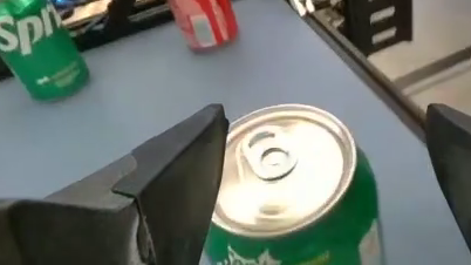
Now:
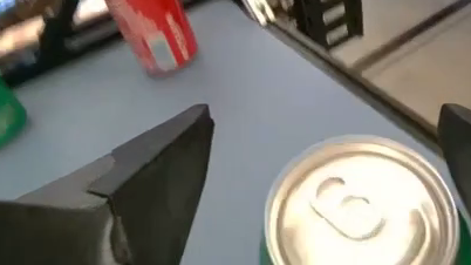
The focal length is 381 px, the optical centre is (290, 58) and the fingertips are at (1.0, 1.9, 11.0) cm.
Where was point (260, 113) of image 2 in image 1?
[280, 96]
